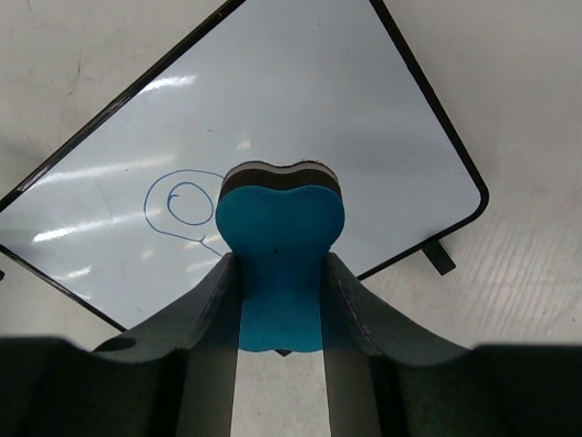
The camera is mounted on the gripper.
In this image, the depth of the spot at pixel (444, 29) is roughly 0.336 metres.
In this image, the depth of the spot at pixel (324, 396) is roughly 0.375 metres.
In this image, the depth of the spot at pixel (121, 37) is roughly 0.433 metres.
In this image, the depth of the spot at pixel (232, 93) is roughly 0.250 metres.
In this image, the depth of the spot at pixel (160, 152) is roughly 0.268 metres.
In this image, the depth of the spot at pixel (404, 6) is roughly 0.345 metres.
